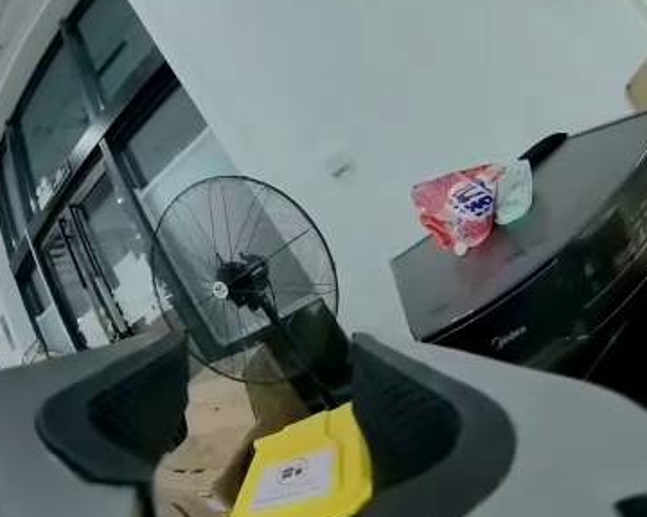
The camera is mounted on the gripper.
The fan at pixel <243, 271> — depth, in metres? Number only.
0.953

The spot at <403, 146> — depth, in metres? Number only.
1.061

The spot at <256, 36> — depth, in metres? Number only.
1.033

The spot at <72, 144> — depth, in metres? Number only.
1.805

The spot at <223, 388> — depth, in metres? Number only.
1.262

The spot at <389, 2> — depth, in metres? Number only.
0.916

